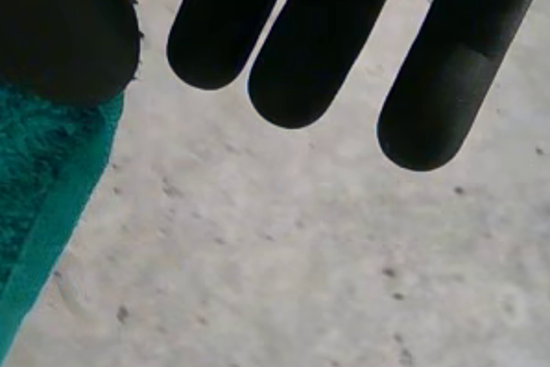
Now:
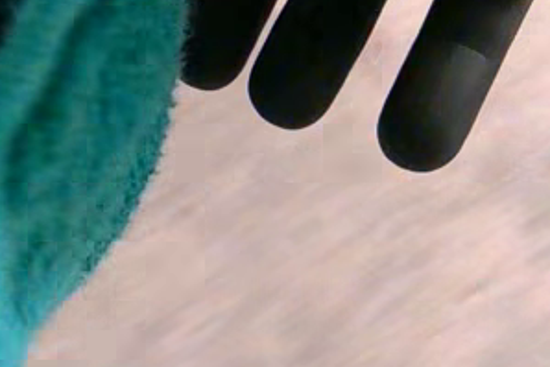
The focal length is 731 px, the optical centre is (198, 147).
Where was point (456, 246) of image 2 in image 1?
out of view
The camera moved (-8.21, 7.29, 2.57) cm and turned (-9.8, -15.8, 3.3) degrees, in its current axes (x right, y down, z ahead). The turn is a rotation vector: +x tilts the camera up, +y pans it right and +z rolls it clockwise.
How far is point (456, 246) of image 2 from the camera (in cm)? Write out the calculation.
In image 1: out of view, so can't triangulate
Depth by eye ≈ 55.0 cm
